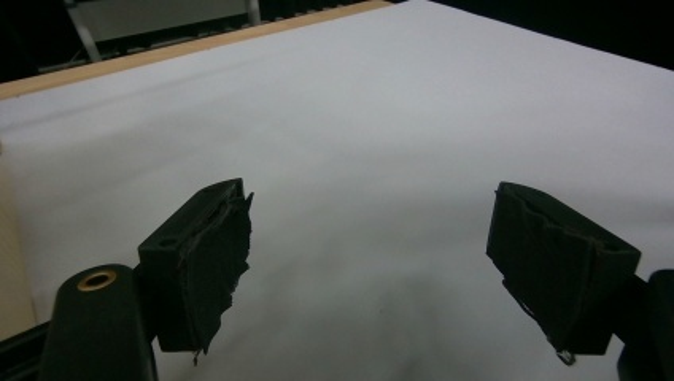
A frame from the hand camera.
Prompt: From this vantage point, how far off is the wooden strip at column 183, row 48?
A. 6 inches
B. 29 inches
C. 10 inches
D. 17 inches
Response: D.

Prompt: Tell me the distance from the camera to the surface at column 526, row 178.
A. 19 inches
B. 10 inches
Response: B.

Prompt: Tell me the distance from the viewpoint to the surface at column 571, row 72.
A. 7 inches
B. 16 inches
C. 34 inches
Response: B.

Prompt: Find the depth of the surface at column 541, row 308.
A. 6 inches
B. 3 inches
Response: B.

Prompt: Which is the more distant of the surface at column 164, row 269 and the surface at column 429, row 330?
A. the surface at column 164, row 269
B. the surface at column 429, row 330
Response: B.

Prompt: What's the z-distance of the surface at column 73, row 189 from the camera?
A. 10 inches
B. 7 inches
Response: A.

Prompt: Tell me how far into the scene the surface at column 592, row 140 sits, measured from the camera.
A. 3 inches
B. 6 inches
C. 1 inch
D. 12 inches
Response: D.

